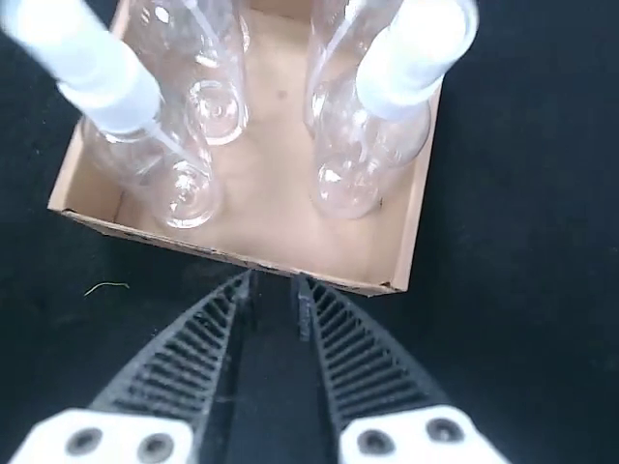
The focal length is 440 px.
(1) Seen from the camera, which is farther off, the spot at (107, 427) or the spot at (478, 52)?
Solution: the spot at (478, 52)
(2) From this vantage point, how far off is the spot at (576, 188)?
Solution: 25.8 centimetres
(3) What is the range offset of the spot at (285, 96) behind the spot at (417, 102)?
Solution: 12.4 centimetres
(4) What's the distance from my viewpoint to the spot at (598, 149)?
Solution: 26.6 centimetres
(5) Estimate depth: the spot at (352, 93).
Solution: 14.8 centimetres
(6) Taking depth into account, what's the distance between the spot at (598, 149) and the spot at (285, 96)?
Solution: 19.1 centimetres
(7) Let me check the distance from the spot at (417, 102) to the spot at (107, 427).
Solution: 11.6 centimetres
